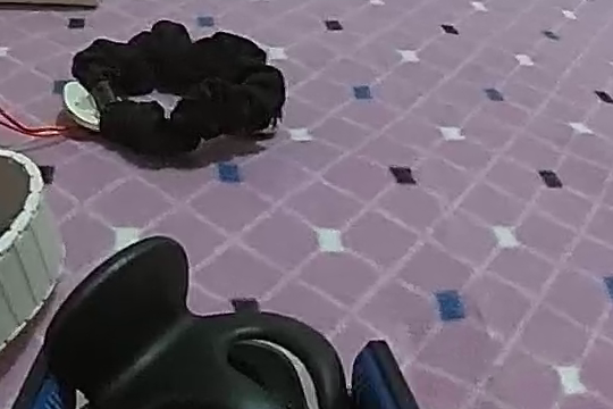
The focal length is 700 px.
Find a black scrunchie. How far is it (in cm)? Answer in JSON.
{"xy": [221, 82], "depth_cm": 20.3}
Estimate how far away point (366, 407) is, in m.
0.108
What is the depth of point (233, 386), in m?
0.108
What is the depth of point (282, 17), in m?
0.285
